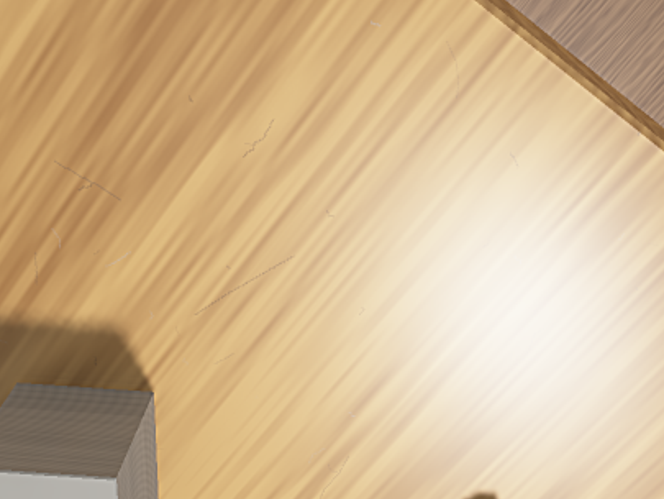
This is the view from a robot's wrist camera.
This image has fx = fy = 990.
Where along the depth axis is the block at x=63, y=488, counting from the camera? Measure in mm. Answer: 286 mm or so.
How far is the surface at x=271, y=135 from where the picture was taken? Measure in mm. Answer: About 282 mm.
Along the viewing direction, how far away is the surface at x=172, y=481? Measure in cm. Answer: It's about 33.8 cm away.
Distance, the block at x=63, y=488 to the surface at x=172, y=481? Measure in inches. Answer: About 2.3 in apart.
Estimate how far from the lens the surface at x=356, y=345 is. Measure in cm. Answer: Its depth is about 30.9 cm.
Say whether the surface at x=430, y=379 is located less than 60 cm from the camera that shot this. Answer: yes
